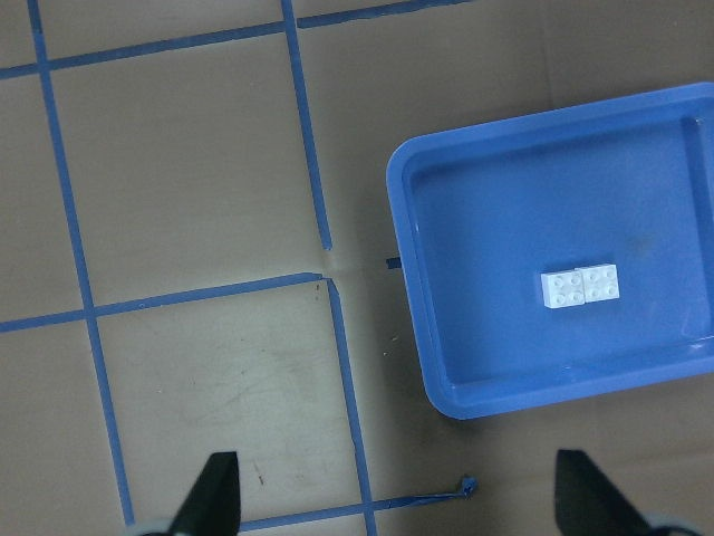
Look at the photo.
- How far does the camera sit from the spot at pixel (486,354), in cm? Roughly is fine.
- It's roughly 52 centimeters from the lens.
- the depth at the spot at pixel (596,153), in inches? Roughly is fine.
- Looks like 20 inches.
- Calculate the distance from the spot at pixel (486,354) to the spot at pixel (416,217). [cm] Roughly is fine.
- It comes to 15 centimeters.
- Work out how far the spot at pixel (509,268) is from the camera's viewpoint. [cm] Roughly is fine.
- The camera is 51 centimeters from the spot at pixel (509,268).
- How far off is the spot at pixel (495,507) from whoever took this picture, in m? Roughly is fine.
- The depth is 0.53 meters.
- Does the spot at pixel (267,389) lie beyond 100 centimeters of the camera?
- No.
